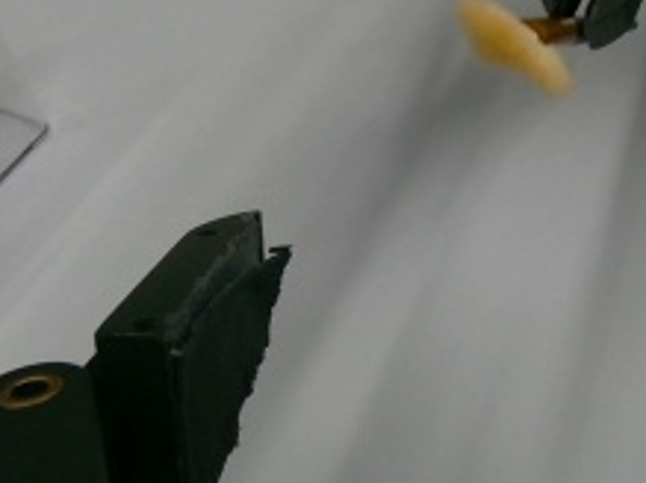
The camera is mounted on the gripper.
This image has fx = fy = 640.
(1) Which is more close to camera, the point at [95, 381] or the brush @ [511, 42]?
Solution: The point at [95, 381].
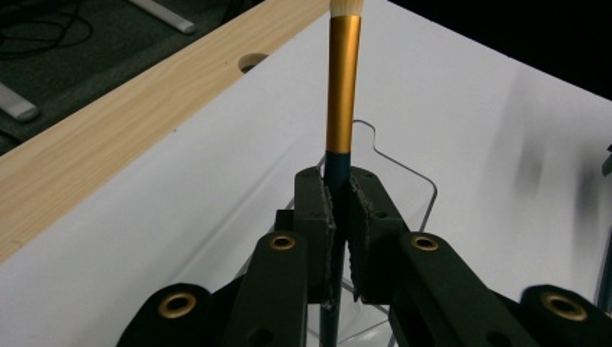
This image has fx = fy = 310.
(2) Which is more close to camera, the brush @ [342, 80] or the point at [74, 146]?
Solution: The brush @ [342, 80].
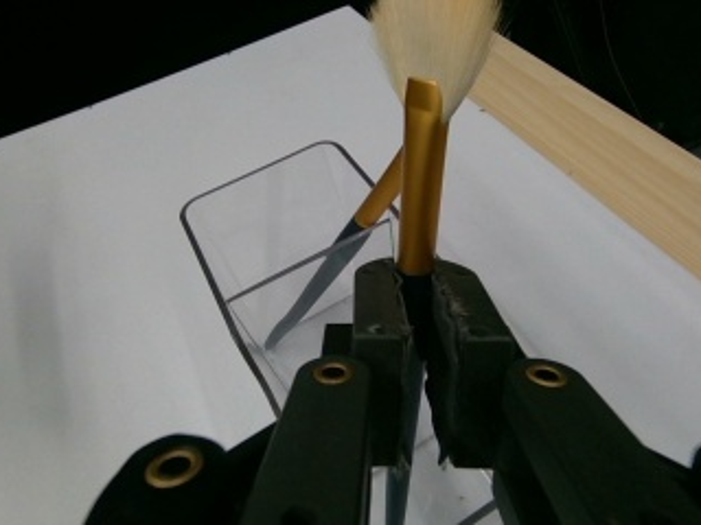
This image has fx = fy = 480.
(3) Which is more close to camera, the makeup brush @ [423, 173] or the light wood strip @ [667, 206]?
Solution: The makeup brush.
